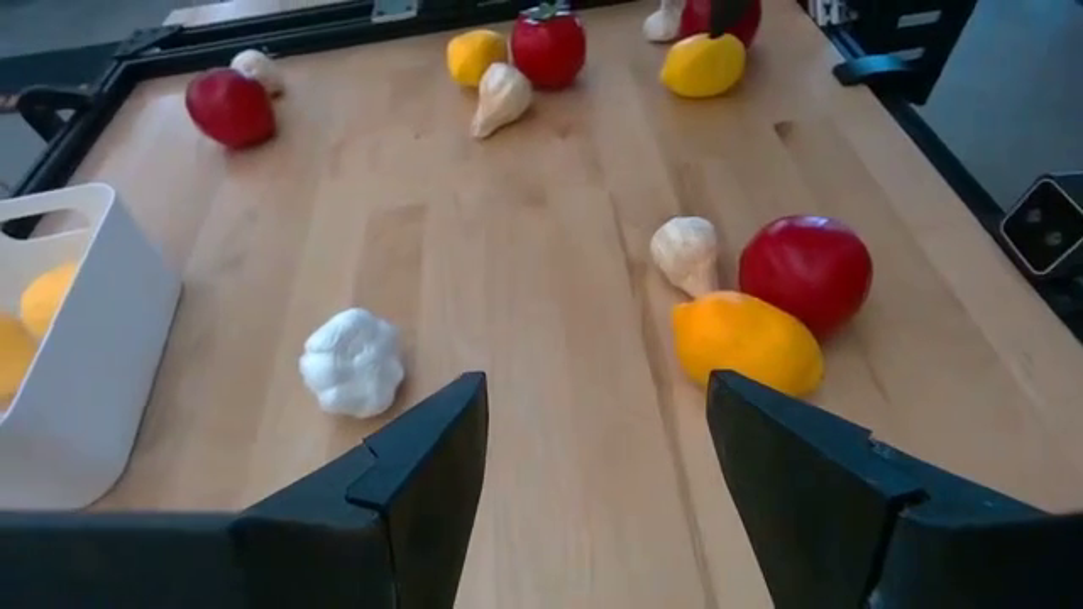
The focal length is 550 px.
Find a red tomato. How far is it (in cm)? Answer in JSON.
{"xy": [806, 261], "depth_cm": 28.7}
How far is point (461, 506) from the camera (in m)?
0.089
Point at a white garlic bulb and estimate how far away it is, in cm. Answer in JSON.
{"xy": [254, 65], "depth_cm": 53.8}
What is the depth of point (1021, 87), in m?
1.698
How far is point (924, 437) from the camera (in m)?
0.274
